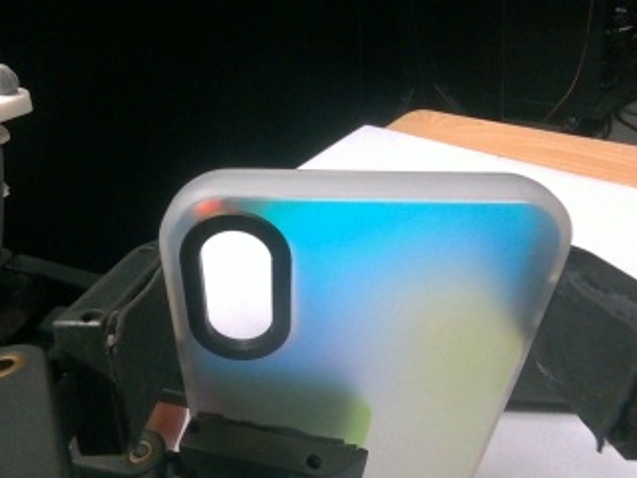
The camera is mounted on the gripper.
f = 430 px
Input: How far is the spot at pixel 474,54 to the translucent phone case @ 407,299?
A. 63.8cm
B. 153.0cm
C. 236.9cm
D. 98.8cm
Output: B. 153.0cm
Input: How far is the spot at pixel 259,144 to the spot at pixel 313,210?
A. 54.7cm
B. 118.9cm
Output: B. 118.9cm
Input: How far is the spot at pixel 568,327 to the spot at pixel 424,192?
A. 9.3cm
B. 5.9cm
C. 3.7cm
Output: C. 3.7cm
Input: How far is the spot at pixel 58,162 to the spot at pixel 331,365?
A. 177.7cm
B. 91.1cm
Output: B. 91.1cm
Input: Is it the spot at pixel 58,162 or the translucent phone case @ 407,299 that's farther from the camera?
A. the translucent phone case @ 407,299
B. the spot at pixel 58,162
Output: B. the spot at pixel 58,162
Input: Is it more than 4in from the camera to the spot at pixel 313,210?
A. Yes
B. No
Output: B. No
